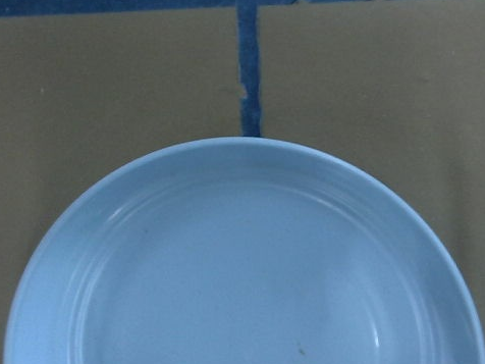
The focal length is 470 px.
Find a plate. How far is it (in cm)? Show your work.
Position in the image: (229, 271)
Opposite edges: (24, 273), (459, 273)
Size in the image = 459 − 24 = 435 px
Physical size ≈ 18.1 cm
Depth = focal length × physical size / size in the image = 470 × 18.1 / 435 = 19.6 cm
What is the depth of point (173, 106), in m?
0.220
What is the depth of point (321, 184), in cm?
20.3
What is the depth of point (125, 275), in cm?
21.5
